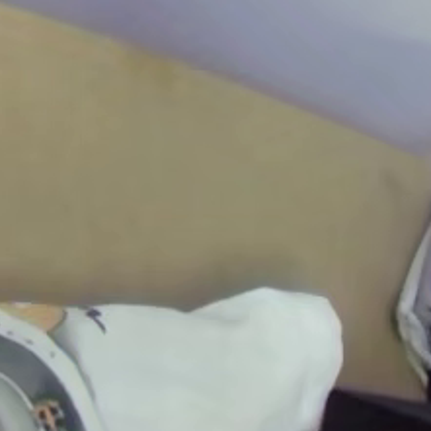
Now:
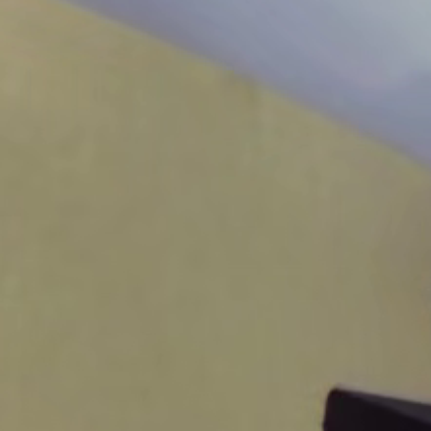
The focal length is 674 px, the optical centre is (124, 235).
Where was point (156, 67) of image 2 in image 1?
[56, 49]
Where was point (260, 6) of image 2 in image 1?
out of view
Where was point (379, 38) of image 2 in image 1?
[318, 1]
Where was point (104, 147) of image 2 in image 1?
out of view
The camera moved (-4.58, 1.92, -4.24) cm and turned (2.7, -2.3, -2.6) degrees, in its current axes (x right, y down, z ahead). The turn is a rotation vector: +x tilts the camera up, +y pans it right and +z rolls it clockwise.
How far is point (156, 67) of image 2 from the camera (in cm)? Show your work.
Match in image 1: (56, 49)
Lens distortion: too large to triangulate
Depth ≈ 48.1 cm
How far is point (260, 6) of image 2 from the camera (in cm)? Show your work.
Match in image 1: out of view, so can't triangulate
Depth ≈ 62.8 cm
